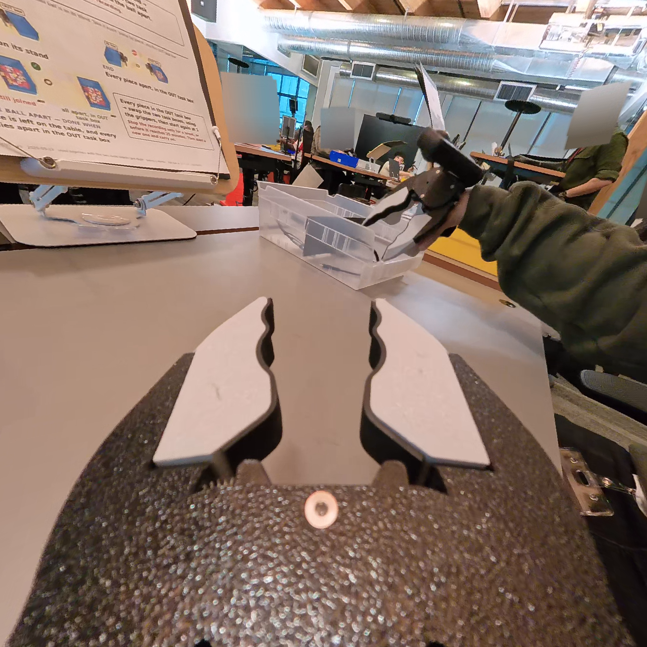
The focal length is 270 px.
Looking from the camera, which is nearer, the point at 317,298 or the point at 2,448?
the point at 2,448

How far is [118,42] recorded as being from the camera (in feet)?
1.053

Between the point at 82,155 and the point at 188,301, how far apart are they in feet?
0.605

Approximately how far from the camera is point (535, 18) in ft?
12.728

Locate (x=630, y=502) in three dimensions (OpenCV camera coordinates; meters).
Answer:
(0.290, 0.169, 0.256)

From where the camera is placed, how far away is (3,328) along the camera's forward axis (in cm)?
22.0

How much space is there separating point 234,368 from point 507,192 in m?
0.475

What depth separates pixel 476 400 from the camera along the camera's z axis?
0.075 m

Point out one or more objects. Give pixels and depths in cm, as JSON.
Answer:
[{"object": "bin", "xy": [336, 273], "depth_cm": 47.1}, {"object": "printed sheet", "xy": [105, 87], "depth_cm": 31.0}, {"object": "green sleeve", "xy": [560, 262], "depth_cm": 35.3}]

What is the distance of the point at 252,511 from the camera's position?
0.049m

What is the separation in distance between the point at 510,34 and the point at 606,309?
6089 mm

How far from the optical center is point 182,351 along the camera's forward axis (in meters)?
0.245

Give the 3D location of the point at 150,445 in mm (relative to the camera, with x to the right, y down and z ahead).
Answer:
(-40, 28, 63)

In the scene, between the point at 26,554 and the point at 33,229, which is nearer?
the point at 26,554

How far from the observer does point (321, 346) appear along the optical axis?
0.303 meters

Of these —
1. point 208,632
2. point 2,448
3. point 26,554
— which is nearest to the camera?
point 208,632

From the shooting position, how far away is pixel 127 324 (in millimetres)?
259

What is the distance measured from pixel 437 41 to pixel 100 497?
22.565 ft
